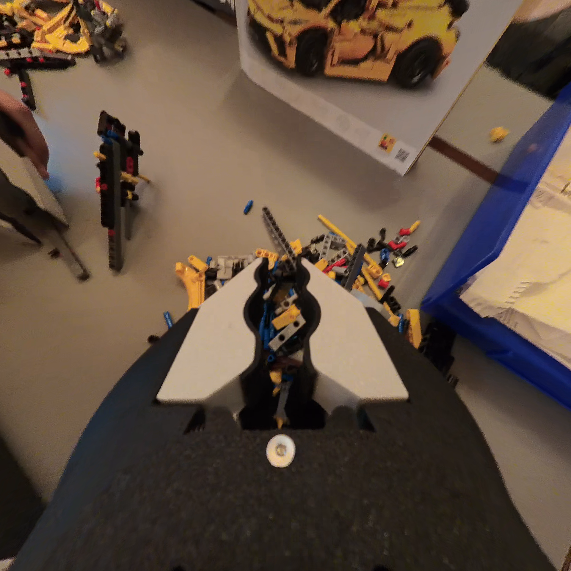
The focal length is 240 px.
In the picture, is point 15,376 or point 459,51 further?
point 15,376

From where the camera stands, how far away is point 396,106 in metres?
0.243

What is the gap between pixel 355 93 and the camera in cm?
25.8

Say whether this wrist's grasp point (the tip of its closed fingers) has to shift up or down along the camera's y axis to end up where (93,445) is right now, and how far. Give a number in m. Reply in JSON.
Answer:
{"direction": "down", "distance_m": 0.051}

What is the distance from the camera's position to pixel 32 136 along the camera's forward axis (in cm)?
23.4

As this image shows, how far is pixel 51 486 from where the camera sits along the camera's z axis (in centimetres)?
18.6

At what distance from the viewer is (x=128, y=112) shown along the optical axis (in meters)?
0.307

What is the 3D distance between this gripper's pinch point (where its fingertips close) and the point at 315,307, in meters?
0.062

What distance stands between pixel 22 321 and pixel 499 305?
40.1 centimetres

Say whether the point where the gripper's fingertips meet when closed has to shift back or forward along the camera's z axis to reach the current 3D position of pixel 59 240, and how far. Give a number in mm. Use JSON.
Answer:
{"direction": "forward", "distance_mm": 95}

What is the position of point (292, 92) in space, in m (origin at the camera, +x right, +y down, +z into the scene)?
(0.009, -0.242, 0.299)

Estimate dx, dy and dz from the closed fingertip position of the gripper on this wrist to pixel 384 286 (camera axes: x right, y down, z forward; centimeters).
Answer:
(9.8, 1.6, 8.3)

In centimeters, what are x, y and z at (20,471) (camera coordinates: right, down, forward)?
(-20.5, 14.4, 18.5)

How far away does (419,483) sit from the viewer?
0.148 feet

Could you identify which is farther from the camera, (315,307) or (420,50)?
(420,50)

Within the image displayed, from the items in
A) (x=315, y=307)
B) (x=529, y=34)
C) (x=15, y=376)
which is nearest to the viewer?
(x=315, y=307)

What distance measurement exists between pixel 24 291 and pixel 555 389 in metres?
0.463

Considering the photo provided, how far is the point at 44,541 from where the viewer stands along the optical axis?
0.136 ft

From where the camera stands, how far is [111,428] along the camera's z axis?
2.24 inches

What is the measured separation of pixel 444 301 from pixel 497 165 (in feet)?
0.761

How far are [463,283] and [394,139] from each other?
182mm

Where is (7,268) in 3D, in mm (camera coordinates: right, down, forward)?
(-279, -17, 241)

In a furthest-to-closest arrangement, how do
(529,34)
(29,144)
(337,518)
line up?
1. (529,34)
2. (29,144)
3. (337,518)

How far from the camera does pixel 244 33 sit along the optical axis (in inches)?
11.33

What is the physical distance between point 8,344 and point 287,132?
363 millimetres

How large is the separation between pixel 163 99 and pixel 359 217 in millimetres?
299

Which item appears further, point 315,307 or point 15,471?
point 15,471
